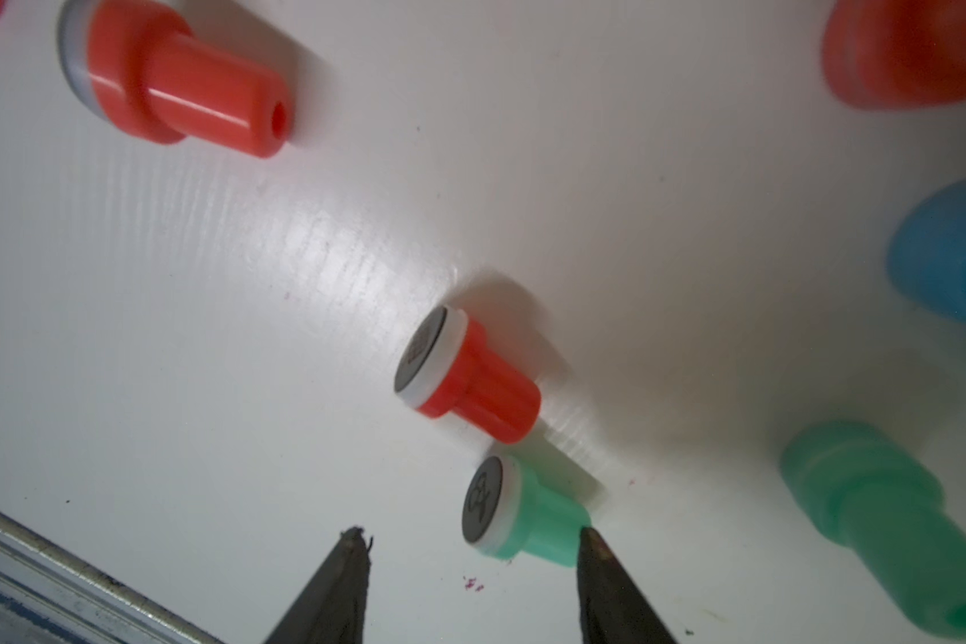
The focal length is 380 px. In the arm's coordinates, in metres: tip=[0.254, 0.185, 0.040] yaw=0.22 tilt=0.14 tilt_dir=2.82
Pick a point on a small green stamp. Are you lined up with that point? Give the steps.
Small green stamp: at (526, 510)
Spot straight below the gripper: (480, 507)
Offset right in the picture ≈ 0.013 m
Offset up in the picture ≈ 0.002 m
Picture right, in the arm's axes = (cos(yaw), sin(yaw)) = (cos(0.22), sin(0.22)) = (0.976, 0.218)
Picture up, in the arm's axes = (-sin(yaw), cos(yaw)) = (-0.218, 0.976)
Move = offset right × picture right + offset up × picture up = 0.013 × (0.976, 0.218) + 0.002 × (-0.218, 0.976) = (0.012, 0.005) m
Target = tip + move = (0.254, 0.185) + (0.012, 0.005) = (0.266, 0.190) m
Length of the move = √(0.012² + 0.005²) = 0.013 m
Lined up (within 0.02 m)? 0.013 < 0.02, so yes
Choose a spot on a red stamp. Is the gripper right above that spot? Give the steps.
Red stamp: at (469, 379)
Spot straight below the gripper: (480, 507)
Offset right in the picture ≈ -0.003 m
Offset up in the picture ≈ 0.039 m
Picture right, in the arm's axes = (cos(yaw), sin(yaw)) = (cos(0.22), sin(0.22)) = (0.976, 0.218)
Picture up, in the arm's axes = (-sin(yaw), cos(yaw)) = (-0.218, 0.976)
Move = offset right × picture right + offset up × picture up = -0.003 × (0.976, 0.218) + 0.039 × (-0.218, 0.976) = (-0.011, 0.037) m
Target = tip + move = (0.254, 0.185) + (-0.011, 0.037) = (0.243, 0.222) m
Length of the move = √((-0.011)² + 0.037²) = 0.039 m
Lined up (within 0.02 m)? 0.039 ≥ 0.02, so no
